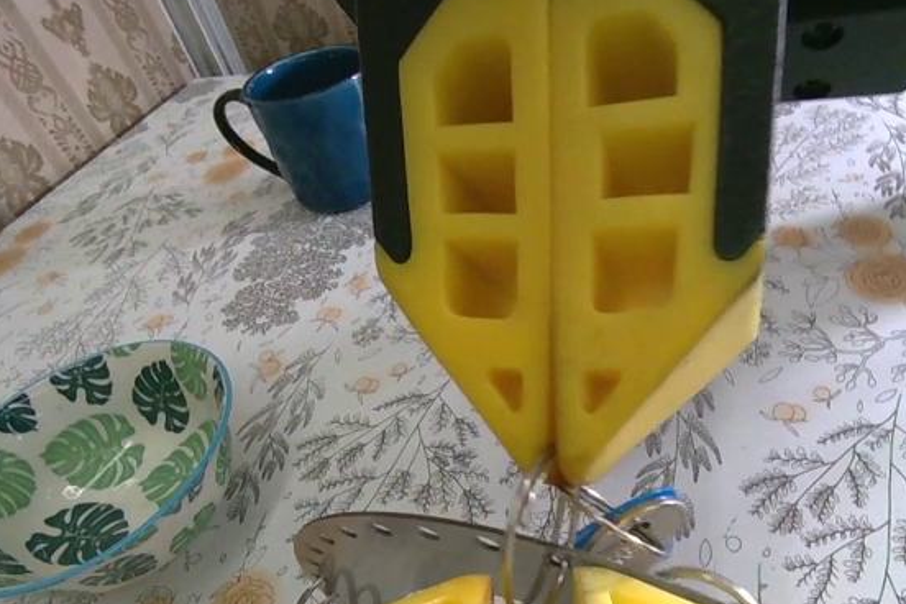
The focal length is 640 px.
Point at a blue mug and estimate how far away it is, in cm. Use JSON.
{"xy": [320, 122], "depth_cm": 40.2}
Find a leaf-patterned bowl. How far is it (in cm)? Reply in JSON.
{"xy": [89, 450], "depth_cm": 29.6}
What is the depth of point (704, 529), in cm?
24.4
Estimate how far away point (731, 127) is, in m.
0.070
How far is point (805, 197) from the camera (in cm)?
38.0
